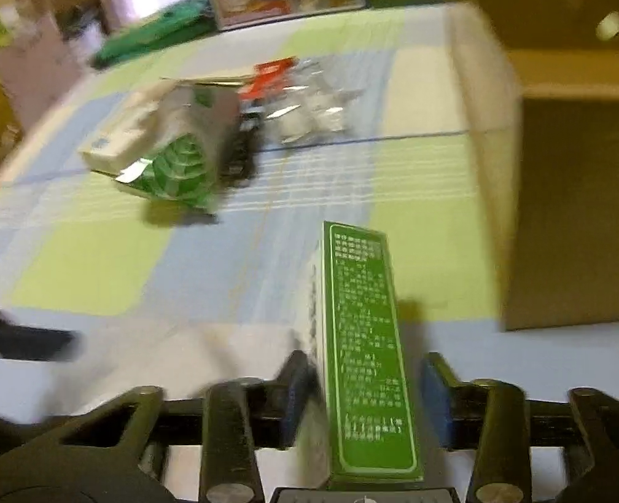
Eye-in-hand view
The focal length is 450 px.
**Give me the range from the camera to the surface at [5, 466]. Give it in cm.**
Around 5.4 centimetres.

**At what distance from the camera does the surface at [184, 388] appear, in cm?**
The surface at [184, 388] sits about 23.7 centimetres away.

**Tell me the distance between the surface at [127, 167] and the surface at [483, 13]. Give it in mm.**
They're about 372 millimetres apart.

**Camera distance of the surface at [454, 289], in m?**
It's about 0.240 metres away.

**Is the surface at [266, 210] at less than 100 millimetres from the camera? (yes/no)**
no

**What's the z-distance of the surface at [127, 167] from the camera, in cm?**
Around 40.3 centimetres.

